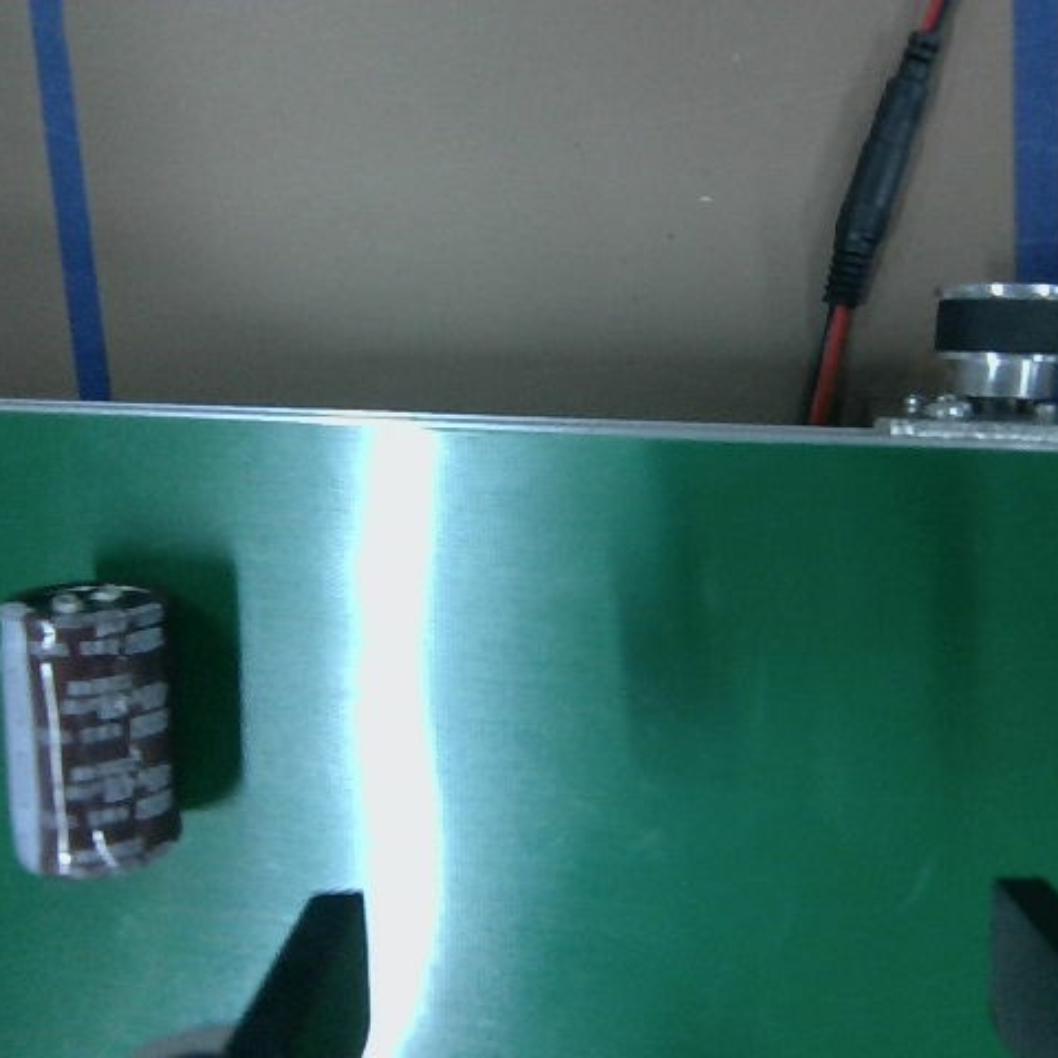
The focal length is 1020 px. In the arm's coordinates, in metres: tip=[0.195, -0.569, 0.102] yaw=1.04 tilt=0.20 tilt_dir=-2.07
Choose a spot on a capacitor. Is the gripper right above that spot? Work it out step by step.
Capacitor: pixel (93, 805)
Spot straight below the gripper: (695, 824)
Gap right in the image ≈ -0.112 m
Gap up in the image ≈ 0.005 m
Image right, in the arm's axes = (cos(yaw), sin(yaw)) = (cos(1.04), sin(1.04)) = (0.506, 0.862)
Image up, in the arm's axes = (-sin(yaw), cos(yaw)) = (-0.862, 0.506)
Move = gap right × image right + gap up × image up = -0.112 × (0.506, 0.862) + 0.005 × (-0.862, 0.506) = (-0.061, -0.094) m
Goal = tip + move = (0.195, -0.569) + (-0.061, -0.094) = (0.134, -0.663) m
Length of the move = √((-0.061)² + (-0.094)²) = 0.112 m
Lined up (within 0.02 m)? 0.112 ≥ 0.02, so no
